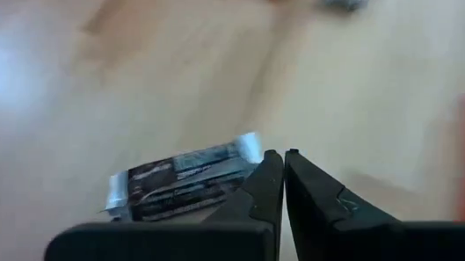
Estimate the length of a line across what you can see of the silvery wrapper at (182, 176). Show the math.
True span ≈ 2.7 cm
Edge pixels: (176, 156), (192, 210)
Span in pixels = √((192 - 176)² + (210 - 156)²) = 56 px
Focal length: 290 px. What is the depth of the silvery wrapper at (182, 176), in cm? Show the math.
Distance from the camera = focal length · true span / span in pixels = 290 · 2.7 / 56 = 14.0 cm
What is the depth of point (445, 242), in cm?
3.5
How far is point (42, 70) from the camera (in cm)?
16.6
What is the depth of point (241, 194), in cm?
7.1
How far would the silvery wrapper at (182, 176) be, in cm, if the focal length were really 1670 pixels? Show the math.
Distance from the camera = focal length · true span / span in pixels = 1670 · 2.7 / 56 = 80.5 cm
